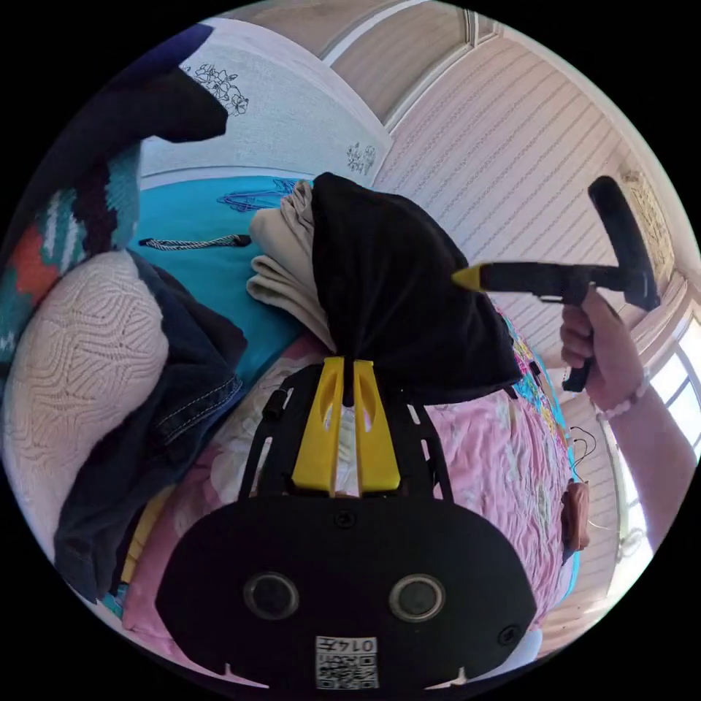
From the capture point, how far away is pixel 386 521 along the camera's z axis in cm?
4.5

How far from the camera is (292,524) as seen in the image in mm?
43

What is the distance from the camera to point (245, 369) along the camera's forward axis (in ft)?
0.716

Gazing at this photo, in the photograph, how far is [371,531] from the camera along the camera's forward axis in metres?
0.042

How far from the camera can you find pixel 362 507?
0.048m

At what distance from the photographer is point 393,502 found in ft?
0.163
